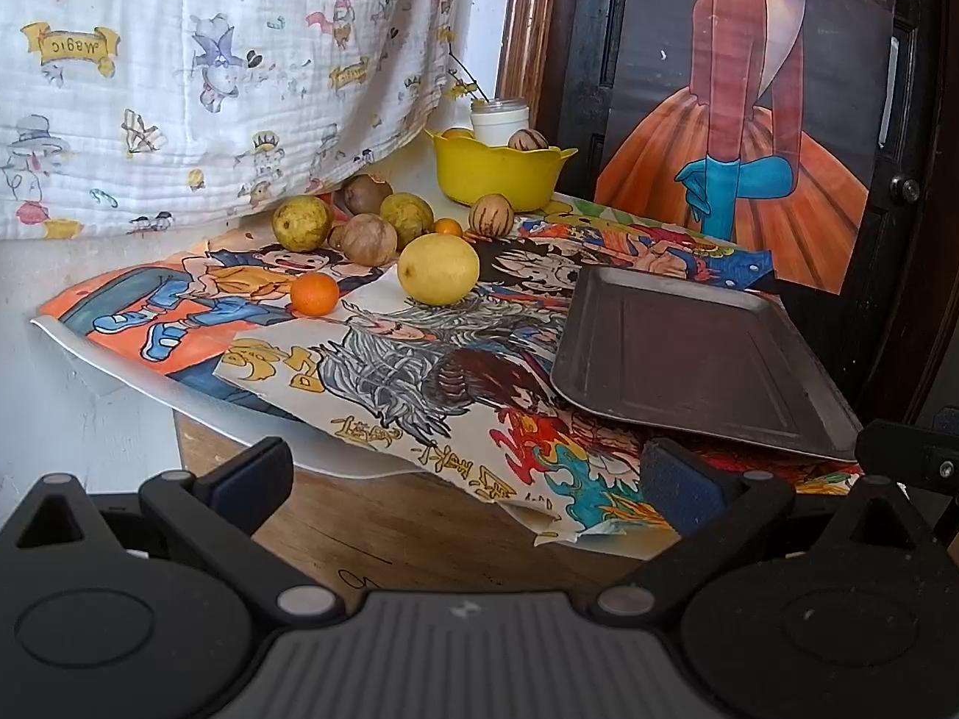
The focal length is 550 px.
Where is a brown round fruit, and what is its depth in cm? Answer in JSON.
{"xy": [365, 240], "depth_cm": 45.7}
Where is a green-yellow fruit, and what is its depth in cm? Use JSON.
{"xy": [300, 223], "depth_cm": 45.6}
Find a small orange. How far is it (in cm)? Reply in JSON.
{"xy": [312, 292], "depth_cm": 35.1}
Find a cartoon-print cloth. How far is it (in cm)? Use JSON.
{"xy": [137, 17], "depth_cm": 26.7}
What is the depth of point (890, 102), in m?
0.825
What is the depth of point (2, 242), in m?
0.244
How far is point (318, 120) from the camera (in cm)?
48.3
